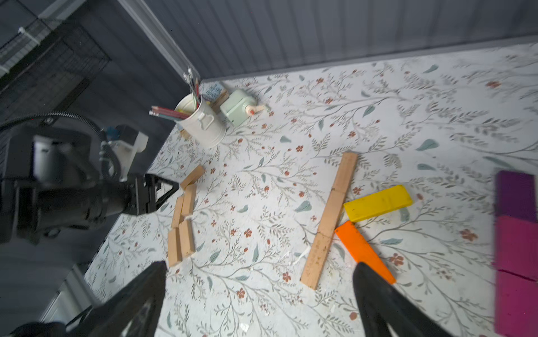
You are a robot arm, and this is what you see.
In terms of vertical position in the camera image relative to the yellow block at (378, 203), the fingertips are further down.
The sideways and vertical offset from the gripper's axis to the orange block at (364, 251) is 15.0 cm to the right and 13.9 cm down.
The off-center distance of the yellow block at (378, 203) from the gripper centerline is 18.3 cm to the right.
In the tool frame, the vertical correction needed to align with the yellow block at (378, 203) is 9.4 cm down.
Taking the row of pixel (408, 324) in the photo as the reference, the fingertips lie above it.
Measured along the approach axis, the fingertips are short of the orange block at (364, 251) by 13.2 cm.
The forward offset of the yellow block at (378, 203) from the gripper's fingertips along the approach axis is 17.9 cm.
